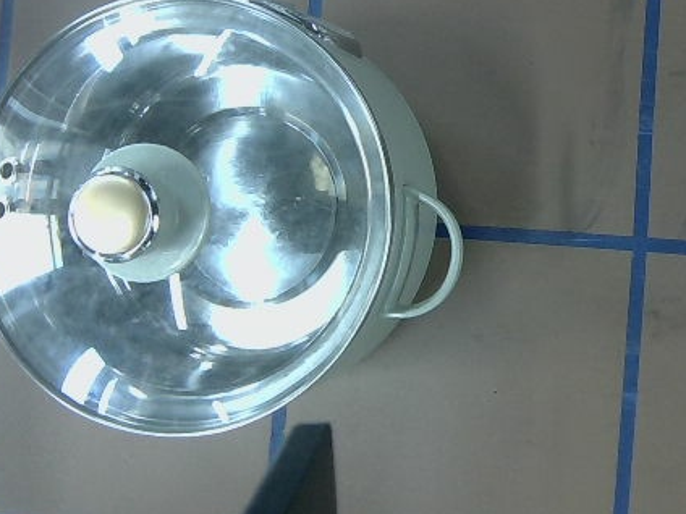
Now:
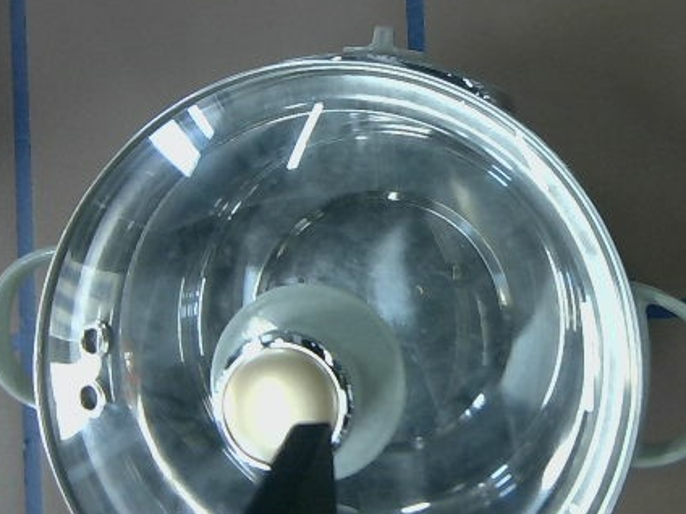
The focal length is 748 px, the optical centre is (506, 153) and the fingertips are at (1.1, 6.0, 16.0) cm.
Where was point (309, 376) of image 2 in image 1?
[134, 200]
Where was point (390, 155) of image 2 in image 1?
[267, 81]
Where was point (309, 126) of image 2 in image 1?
[200, 47]
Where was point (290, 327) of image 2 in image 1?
[135, 167]
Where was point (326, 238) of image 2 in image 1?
[212, 140]
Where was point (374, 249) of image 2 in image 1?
[249, 152]
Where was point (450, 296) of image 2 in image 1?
[301, 194]
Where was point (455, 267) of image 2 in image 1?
[308, 172]
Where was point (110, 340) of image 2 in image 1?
[19, 173]
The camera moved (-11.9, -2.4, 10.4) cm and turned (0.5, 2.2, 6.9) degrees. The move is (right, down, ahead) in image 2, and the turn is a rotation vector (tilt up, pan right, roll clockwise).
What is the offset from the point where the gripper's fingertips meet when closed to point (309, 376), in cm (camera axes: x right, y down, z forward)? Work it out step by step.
Same point in image 1: (134, 200)
Lens distortion: small
Corrected for the turn = (134, 200) rotated by (-0.5, -2.2, -6.9) degrees = (106, 255)
Disparity in x = 106 - 309 = -203 px
Pixels from centre = 106 - 506 = -400 px
Depth = (focal length * move right - pixels from centre * move ahead) / disparity = (748 * (-11.9) - (-400) * 10.4) / (-203) = (-8901.2 - (-4160)) / (-203) = -4741.2 / (-203) = 23.4 cm
Right of the camera = (x - centre x) * depth / focal length = (309 - 506) * 23.4 / 748 = -6.2 cm
Down from the camera = (y - centre y) * depth / focal length = (376 - 153) * 23.4 / 748 = 7.0 cm
From the fingertips = (right, down, depth) - fingertips = (-6.2, 7.0, 23.4) - (1.1, 6.0, 16.0) = (-7.3, 1.0, 7.4) cm
Between the fingers? no
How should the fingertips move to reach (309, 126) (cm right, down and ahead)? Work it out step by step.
Same point in image 1: (200, 47)
Lens distortion: small
Corrected for the turn = (200, 47) rotated by (-0.5, -2.2, -6.9) degrees = (156, 92)
Disparity in x = 156 - 309 = -153 px
Pixels from centre = 156 - 506 = -350 px
Depth = (focal length * move right - pixels from centre * move ahead) / disparity = (748 * (-11.9) - (-350) * 10.4) / (-153) = (-8901.2 - (-3640)) / (-153) = -5261.2 / (-153) = 34.4 cm
Right of the camera = (x - centre x) * depth / focal length = (309 - 506) * 34.4 / 748 = -9.1 cm
Down from the camera = (y - centre y) * depth / focal length = (126 - 153) * 34.4 / 748 = -1.2 cm
From the fingertips = (right, down, depth) - fingertips = (-9.1, -1.2, 34.4) - (1.1, 6.0, 16.0) = (-10.2, -7.2, 18.4) cm
Between the fingers? no
